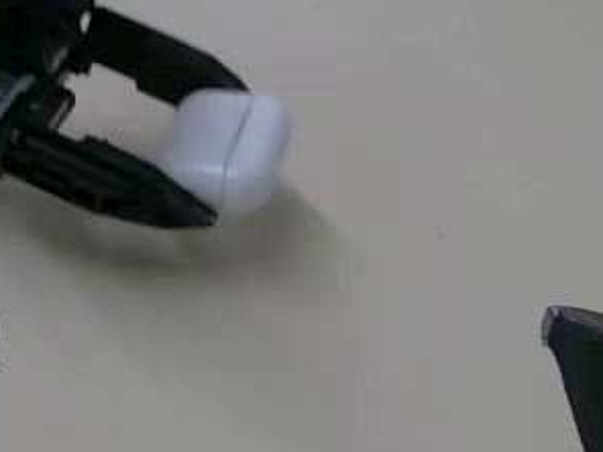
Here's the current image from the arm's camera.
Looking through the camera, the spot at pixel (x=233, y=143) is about 11.2in away.
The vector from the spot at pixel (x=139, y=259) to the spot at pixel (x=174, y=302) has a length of 1.0in.
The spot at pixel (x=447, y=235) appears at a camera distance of 12.7in.
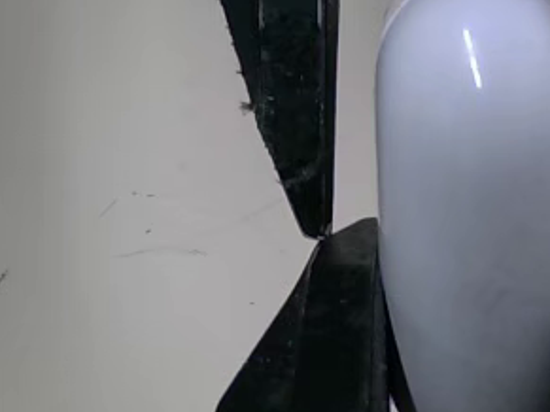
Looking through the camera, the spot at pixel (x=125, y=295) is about 8.4in away.
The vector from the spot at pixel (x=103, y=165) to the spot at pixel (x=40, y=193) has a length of 0.8in.
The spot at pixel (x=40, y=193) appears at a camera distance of 9.0in.
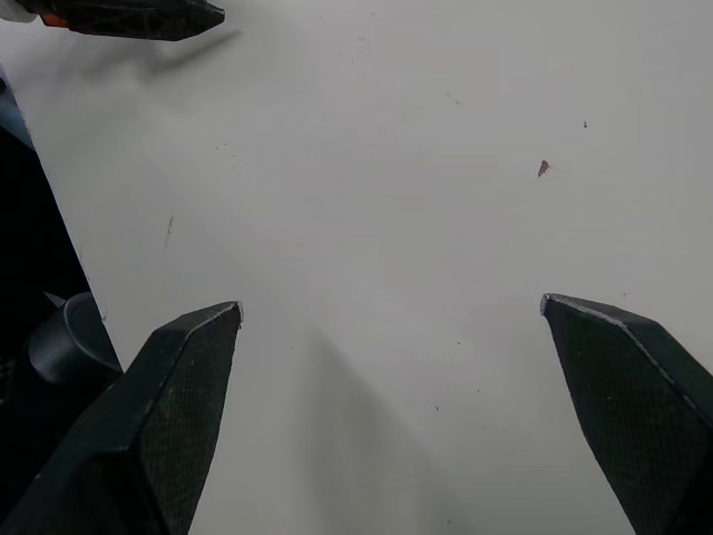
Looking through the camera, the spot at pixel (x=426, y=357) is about 5.1in away.
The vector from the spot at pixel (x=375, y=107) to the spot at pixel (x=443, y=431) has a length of 5.3in.
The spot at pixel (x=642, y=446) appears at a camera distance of 2.7in.
